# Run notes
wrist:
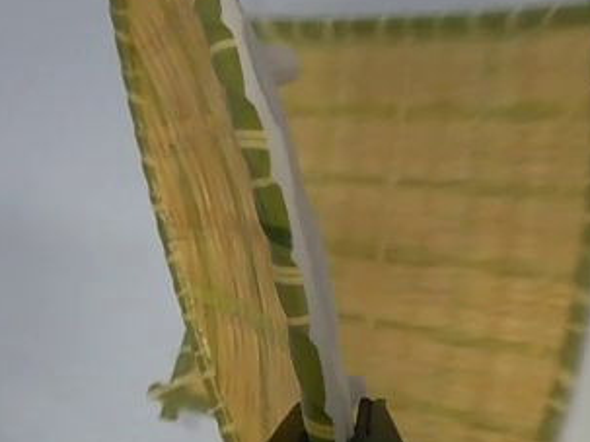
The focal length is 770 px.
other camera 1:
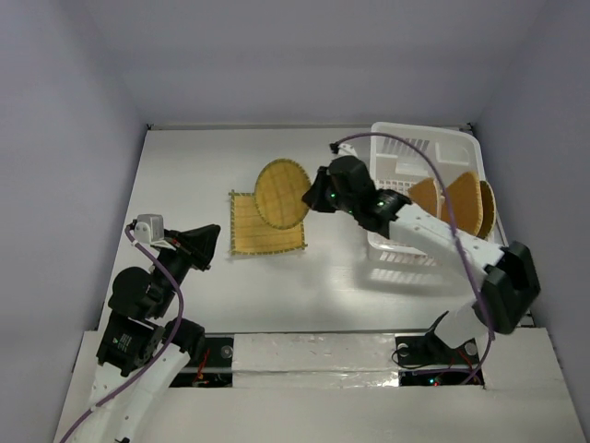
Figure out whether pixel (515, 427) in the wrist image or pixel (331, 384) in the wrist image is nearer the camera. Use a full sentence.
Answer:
Of pixel (331, 384) in the wrist image and pixel (515, 427) in the wrist image, the camera is closer to pixel (331, 384) in the wrist image.
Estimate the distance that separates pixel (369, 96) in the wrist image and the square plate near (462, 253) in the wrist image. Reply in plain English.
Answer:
Straight-line distance, pixel (369, 96) in the wrist image to the square plate near (462, 253) in the wrist image: 92 mm.
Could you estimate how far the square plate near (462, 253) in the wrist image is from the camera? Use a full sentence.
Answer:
Seen from the camera, the square plate near (462, 253) in the wrist image lies at a depth of 340 mm.
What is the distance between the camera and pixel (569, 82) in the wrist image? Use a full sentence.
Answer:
Pixel (569, 82) in the wrist image sits 318 mm from the camera.
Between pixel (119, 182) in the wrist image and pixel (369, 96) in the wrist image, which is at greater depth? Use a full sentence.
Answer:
Checking pixel (119, 182) in the wrist image against pixel (369, 96) in the wrist image, the farther from the camera turns out to be pixel (119, 182) in the wrist image.
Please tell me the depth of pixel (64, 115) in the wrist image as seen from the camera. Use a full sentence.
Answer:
The picture puts pixel (64, 115) in the wrist image at a depth of 517 mm.
